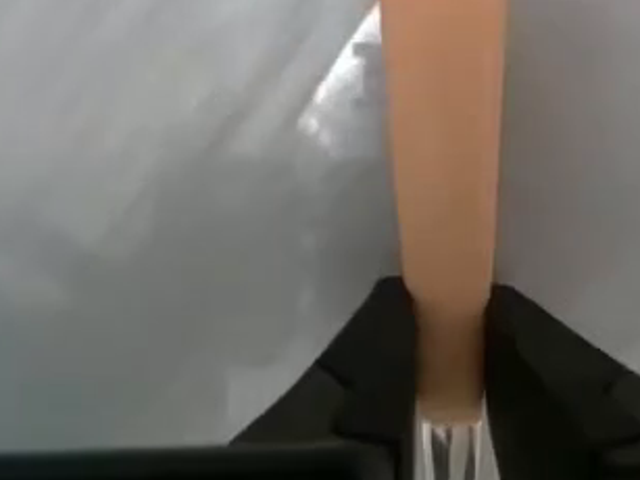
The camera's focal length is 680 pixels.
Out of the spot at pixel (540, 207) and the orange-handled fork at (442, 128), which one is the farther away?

The spot at pixel (540, 207)

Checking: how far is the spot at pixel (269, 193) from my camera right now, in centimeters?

~11.3 cm

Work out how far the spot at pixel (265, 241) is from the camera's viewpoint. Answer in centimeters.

~11.5 cm

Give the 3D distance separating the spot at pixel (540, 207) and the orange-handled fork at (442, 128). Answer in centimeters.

~3.6 cm

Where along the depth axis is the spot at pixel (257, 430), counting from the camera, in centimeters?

~6.4 cm

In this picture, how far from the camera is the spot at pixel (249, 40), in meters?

~0.109 m

